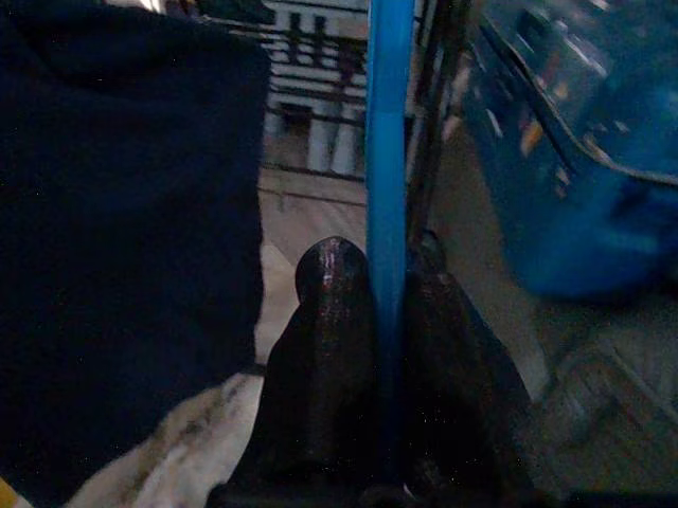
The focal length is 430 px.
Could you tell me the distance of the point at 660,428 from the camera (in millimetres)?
338

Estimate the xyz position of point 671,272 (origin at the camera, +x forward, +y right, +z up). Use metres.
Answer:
(0.395, 0.308, -0.022)

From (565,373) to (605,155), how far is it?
8.86 inches

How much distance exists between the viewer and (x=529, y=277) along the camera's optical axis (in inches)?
19.42

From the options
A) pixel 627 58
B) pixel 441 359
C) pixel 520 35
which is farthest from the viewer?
pixel 520 35

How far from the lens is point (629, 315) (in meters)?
0.411

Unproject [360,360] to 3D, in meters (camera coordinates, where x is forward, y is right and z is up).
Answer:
(0.061, 0.003, -0.016)

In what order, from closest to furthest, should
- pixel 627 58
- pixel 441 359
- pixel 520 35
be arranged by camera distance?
pixel 441 359 < pixel 627 58 < pixel 520 35

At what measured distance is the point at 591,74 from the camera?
39.6 cm

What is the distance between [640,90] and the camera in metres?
0.336

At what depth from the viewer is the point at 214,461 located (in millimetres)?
720

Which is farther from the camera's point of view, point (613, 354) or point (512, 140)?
point (512, 140)

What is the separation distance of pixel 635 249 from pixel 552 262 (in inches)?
3.05

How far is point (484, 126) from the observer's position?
0.664 metres

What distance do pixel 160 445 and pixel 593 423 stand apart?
0.663 m

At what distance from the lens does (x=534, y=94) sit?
0.498 metres

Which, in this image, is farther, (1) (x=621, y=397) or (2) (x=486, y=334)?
(1) (x=621, y=397)

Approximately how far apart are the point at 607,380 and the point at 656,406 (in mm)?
52

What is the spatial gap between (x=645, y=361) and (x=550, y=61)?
325 mm

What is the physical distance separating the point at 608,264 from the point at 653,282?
47mm

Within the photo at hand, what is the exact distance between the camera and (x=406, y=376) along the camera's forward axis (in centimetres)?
7.1

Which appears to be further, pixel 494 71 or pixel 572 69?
pixel 494 71

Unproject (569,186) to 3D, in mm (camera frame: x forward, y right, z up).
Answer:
(414, 224, 61)
